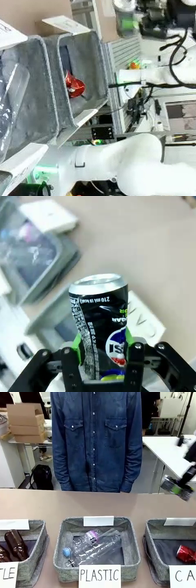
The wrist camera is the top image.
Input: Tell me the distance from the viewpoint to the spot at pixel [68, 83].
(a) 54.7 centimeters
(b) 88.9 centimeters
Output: (b) 88.9 centimeters
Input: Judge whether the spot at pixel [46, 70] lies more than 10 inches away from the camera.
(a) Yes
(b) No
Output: (a) Yes
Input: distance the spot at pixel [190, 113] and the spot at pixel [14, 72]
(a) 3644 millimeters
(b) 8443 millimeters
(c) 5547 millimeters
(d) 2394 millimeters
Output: (d) 2394 millimeters
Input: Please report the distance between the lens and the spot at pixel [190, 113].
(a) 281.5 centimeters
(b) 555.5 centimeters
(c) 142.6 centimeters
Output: (a) 281.5 centimeters
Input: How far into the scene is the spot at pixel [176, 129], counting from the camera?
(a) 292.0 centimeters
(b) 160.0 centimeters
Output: (a) 292.0 centimeters
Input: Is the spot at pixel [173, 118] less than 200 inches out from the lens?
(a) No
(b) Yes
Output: (b) Yes
